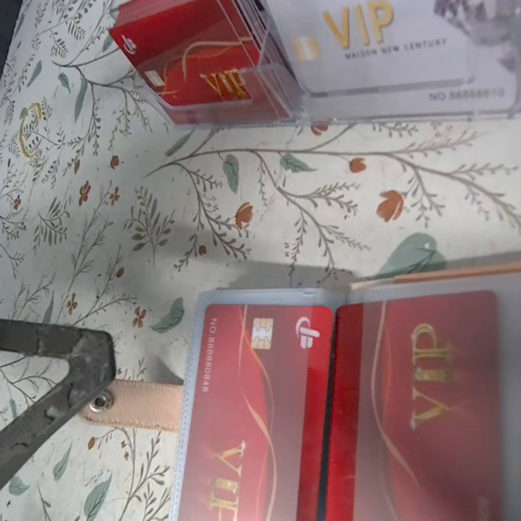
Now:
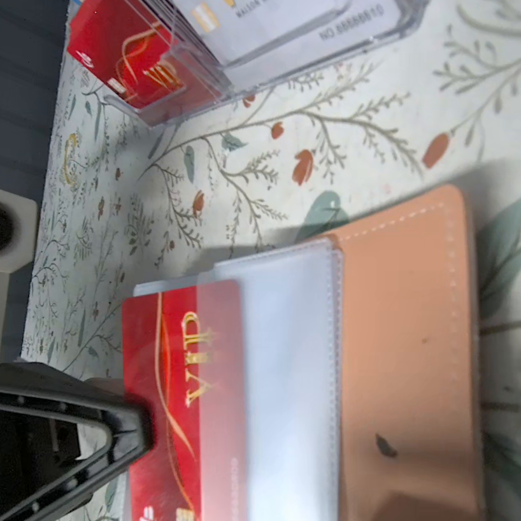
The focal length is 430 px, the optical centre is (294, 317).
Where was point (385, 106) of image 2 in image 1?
[490, 171]
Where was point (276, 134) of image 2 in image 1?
[355, 168]
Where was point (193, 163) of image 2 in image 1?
[237, 173]
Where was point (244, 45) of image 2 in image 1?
[340, 82]
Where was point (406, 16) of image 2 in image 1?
[519, 103]
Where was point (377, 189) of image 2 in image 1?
[480, 242]
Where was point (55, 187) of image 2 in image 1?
[0, 156]
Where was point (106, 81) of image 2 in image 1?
[142, 70]
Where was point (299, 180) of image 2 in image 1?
[385, 217]
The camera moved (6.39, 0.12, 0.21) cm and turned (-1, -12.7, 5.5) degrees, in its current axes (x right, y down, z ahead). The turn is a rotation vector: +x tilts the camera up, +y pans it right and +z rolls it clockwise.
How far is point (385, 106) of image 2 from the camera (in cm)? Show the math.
Same point in image 1: (490, 171)
Lens distortion: small, but non-square pixels can throw off triangulation
Estimated depth ≈ 12.1 cm
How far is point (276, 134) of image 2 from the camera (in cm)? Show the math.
Same point in image 1: (355, 168)
Lens distortion: small, but non-square pixels can throw off triangulation
Estimated depth ≈ 16.3 cm
